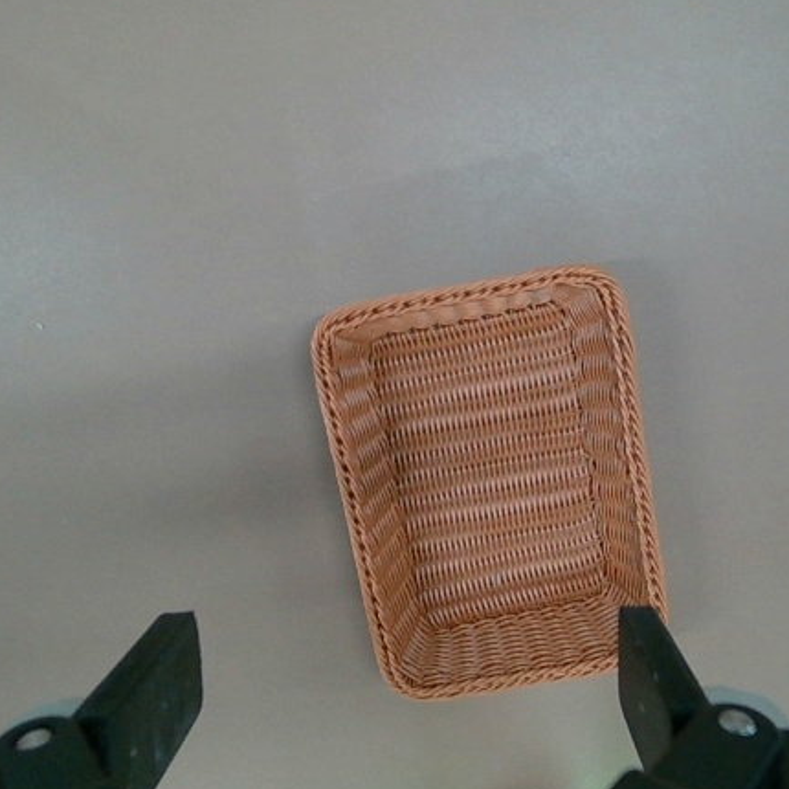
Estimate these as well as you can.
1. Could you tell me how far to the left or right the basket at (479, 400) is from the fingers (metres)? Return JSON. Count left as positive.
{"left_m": -0.03}
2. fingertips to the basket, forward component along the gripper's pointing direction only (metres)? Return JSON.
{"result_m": 0.45}
